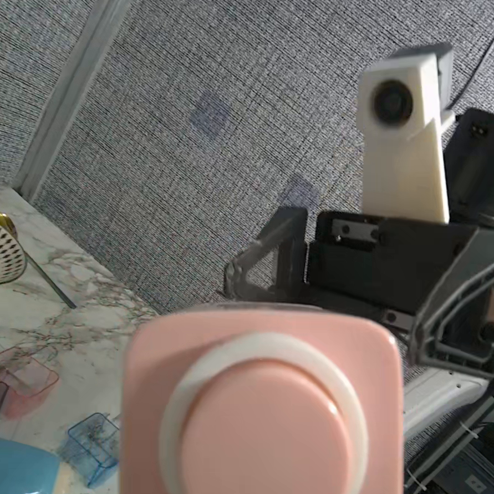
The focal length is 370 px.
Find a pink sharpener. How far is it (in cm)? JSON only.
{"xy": [263, 405], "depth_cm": 6.7}
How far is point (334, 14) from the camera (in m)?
0.646
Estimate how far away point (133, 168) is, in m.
0.762
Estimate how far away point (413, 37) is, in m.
0.629
